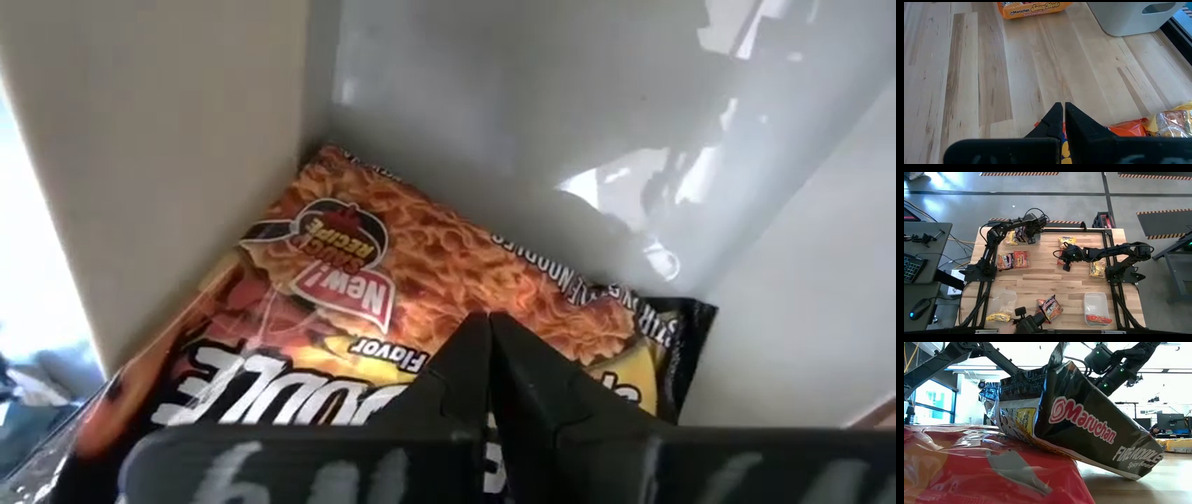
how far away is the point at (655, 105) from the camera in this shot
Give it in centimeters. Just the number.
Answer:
11.1
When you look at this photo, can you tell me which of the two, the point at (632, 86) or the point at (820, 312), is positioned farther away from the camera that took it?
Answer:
point at (820, 312)
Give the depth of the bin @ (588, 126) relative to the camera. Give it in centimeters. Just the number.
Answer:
11.7
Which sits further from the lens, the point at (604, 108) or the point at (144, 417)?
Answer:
point at (604, 108)
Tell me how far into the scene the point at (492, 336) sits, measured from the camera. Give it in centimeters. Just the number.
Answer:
9.2
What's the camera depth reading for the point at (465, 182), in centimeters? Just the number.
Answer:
13.4
